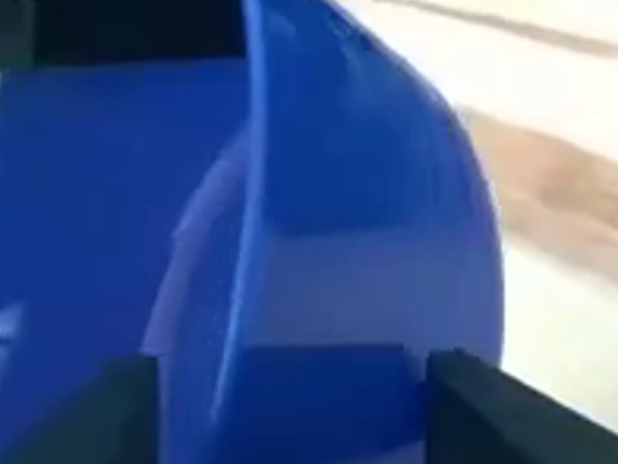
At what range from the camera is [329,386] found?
99 millimetres

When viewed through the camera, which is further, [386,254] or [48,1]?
[48,1]

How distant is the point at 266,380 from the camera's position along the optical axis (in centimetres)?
9.3

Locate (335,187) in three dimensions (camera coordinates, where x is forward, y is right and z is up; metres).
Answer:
(0.104, 0.002, 0.004)

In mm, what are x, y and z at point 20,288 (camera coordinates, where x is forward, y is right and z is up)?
(191, -55, -11)

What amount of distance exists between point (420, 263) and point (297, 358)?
2.3cm

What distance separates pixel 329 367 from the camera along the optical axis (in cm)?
9.9

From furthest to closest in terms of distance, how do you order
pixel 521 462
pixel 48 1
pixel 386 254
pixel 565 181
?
pixel 565 181 > pixel 48 1 > pixel 386 254 > pixel 521 462

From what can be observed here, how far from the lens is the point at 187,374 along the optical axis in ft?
0.58

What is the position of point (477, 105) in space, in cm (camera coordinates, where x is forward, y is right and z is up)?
(41.9, 6.6, 5.1)

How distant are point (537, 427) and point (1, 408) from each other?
12.5cm

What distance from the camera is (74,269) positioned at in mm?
192

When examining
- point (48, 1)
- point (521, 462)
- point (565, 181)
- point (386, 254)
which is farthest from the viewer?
point (565, 181)

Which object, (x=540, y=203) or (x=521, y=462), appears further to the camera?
(x=540, y=203)

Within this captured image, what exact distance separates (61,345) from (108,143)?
0.129ft

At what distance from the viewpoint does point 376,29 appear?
51.4 cm

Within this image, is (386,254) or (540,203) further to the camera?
(540,203)

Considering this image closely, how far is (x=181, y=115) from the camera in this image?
188 mm

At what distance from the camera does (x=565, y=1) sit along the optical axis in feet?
1.40

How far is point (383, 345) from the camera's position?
0.347 feet

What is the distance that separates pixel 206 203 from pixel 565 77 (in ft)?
0.79

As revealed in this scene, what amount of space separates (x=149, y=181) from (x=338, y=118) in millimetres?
89

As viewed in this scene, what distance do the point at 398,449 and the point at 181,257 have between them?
0.09m
